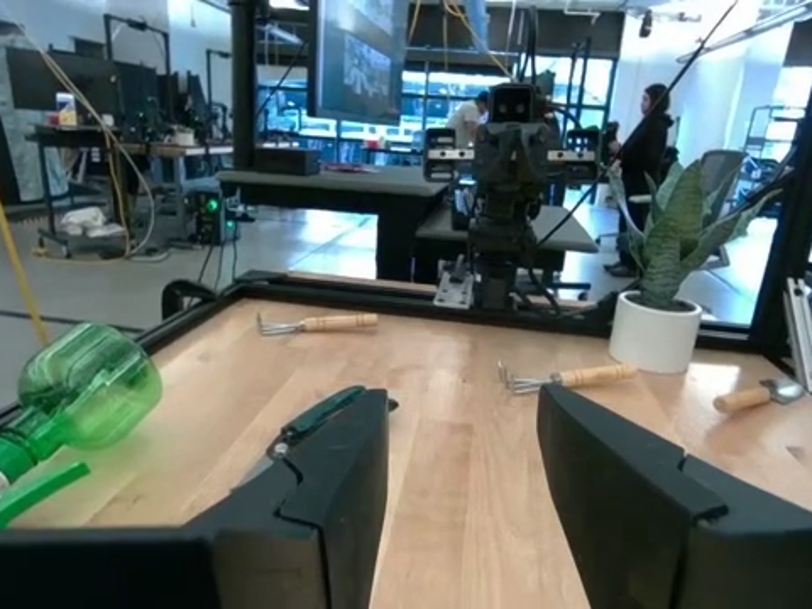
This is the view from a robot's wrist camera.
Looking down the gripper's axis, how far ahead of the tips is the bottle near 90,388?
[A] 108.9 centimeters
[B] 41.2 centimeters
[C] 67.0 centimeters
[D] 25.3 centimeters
[D]
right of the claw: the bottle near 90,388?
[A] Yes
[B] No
[B]
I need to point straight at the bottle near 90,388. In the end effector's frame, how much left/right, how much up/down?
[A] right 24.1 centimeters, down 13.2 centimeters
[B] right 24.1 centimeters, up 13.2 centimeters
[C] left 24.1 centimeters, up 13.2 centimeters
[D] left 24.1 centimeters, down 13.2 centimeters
[D]
